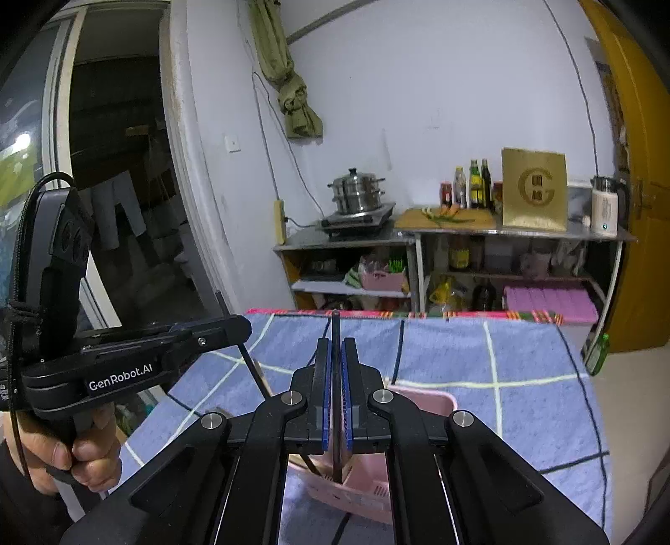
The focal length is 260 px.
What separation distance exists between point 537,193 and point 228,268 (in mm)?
1392

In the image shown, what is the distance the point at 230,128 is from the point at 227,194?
35.0 centimetres

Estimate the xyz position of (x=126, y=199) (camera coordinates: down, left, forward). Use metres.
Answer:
(-0.817, 2.076, 1.858)

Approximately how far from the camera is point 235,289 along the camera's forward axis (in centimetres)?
121.7

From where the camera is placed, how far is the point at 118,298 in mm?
2396

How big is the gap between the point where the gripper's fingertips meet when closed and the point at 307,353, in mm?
379

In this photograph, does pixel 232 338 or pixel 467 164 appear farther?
pixel 467 164

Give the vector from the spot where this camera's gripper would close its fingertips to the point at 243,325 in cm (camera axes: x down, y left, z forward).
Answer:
(-0.7, 6.2, 3.5)

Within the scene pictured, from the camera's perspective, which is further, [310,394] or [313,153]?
[313,153]

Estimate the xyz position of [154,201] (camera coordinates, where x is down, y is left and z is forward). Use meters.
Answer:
(-0.957, 2.135, 2.417)

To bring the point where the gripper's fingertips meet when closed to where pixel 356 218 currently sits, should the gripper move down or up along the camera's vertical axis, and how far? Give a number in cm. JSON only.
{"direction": "up", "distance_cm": 32.9}

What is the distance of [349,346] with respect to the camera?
11.1 centimetres

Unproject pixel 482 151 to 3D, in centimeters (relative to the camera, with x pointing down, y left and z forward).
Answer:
(-69.6, -79.7, 108.5)

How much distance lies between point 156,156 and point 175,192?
0.532m

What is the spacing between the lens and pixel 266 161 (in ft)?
4.142

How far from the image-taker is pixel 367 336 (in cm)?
49.5

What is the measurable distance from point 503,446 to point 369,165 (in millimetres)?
1574

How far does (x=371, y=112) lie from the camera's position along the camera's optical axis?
1.264m

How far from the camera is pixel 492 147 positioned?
1045mm

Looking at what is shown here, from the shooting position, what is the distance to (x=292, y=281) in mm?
1497

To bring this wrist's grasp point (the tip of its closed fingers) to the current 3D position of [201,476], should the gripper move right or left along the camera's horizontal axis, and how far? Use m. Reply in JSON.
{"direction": "left", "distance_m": 0.034}

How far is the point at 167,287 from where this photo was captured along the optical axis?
3.060 metres

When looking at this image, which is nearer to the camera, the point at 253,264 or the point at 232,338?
the point at 232,338

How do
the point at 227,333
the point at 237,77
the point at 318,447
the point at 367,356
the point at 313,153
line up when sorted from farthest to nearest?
1. the point at 313,153
2. the point at 237,77
3. the point at 367,356
4. the point at 227,333
5. the point at 318,447

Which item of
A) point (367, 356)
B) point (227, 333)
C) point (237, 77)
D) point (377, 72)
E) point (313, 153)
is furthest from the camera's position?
point (313, 153)

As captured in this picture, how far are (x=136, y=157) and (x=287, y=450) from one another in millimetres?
3314

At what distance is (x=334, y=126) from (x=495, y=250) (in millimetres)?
1191
